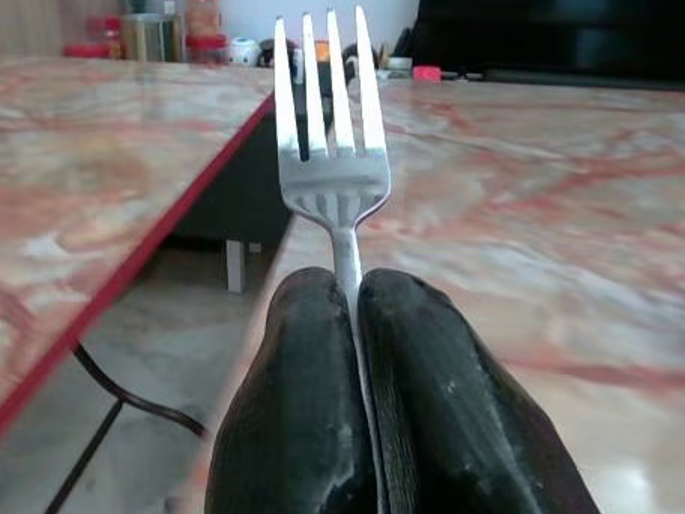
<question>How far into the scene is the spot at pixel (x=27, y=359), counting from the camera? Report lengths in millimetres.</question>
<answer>about 303 mm</answer>
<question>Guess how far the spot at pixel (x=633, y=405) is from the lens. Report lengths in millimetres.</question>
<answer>about 299 mm</answer>
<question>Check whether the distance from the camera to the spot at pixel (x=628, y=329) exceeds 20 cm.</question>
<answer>yes</answer>
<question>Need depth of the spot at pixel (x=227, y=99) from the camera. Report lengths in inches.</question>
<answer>about 32.6 in</answer>
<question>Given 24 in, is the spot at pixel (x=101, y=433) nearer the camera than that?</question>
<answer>no</answer>
